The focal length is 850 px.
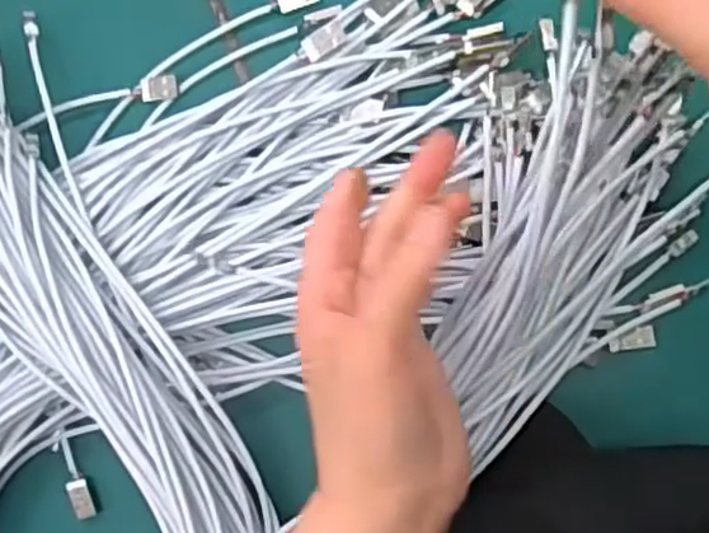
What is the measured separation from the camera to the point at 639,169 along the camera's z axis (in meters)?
0.411

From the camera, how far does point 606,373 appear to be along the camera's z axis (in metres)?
0.419

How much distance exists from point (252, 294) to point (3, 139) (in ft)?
0.484

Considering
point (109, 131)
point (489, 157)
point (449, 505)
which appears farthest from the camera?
point (109, 131)

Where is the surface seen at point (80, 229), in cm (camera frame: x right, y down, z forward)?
(-13.6, -1.7, 42.0)

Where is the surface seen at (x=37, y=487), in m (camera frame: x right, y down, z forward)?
(-0.176, 0.124, 0.460)

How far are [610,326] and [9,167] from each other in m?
0.305

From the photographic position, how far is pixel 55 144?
435mm

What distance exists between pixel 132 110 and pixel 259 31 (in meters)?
0.081

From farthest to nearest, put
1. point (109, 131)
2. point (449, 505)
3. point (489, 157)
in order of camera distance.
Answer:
1. point (109, 131)
2. point (489, 157)
3. point (449, 505)

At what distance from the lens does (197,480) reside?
39.7 cm

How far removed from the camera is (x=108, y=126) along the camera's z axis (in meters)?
0.466

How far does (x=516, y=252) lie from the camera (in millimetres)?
393

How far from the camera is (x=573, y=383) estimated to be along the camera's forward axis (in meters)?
0.415

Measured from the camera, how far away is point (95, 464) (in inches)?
18.01

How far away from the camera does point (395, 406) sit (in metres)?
0.280

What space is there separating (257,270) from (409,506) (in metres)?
0.171

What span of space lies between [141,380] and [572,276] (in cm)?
21.1

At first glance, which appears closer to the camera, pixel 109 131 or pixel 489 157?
pixel 489 157

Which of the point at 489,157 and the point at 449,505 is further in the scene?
the point at 489,157

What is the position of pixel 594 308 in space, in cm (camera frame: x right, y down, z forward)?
(11.5, 2.1, 40.8)

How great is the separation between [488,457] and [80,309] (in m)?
0.204
